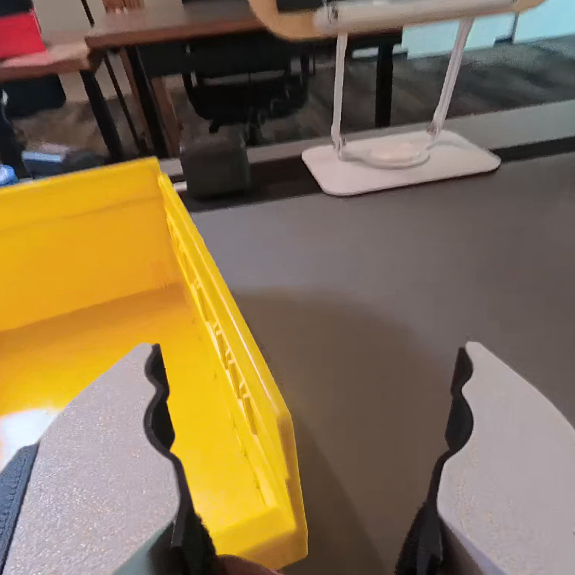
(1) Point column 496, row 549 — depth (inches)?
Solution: 2.2
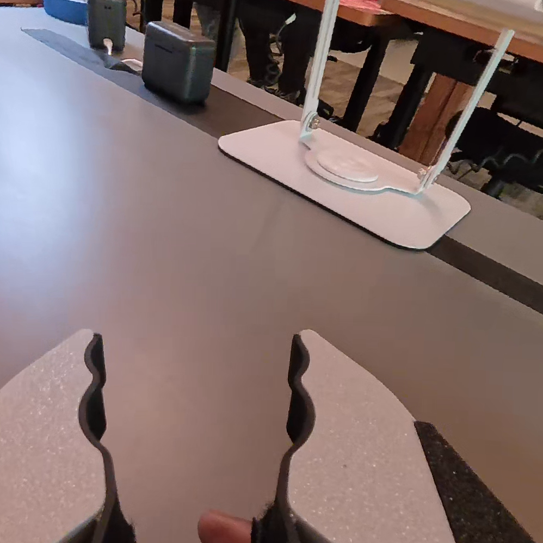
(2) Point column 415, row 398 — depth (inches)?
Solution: 9.8
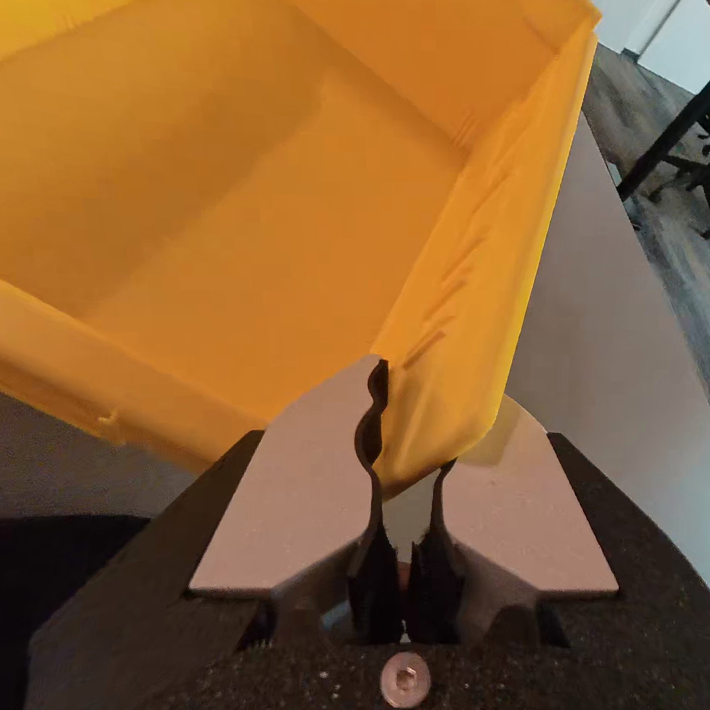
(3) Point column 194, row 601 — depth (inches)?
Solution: 2.5
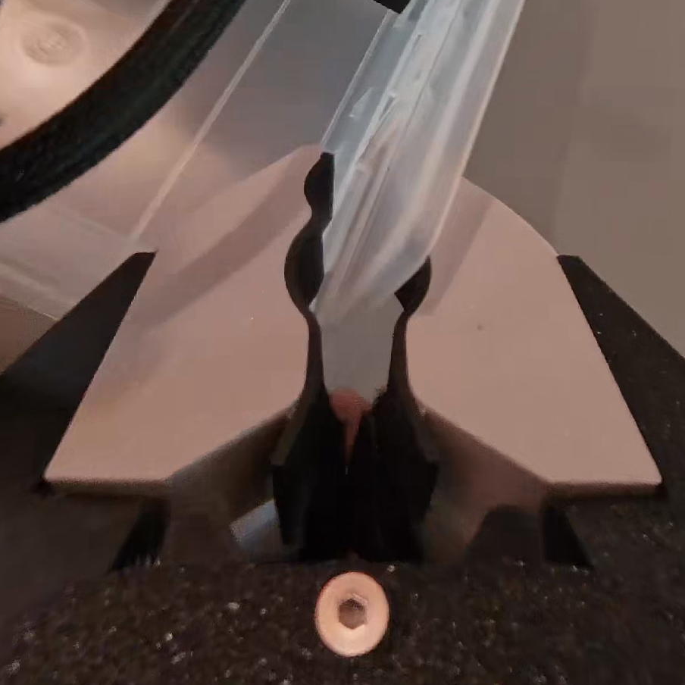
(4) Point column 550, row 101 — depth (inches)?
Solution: 8.7
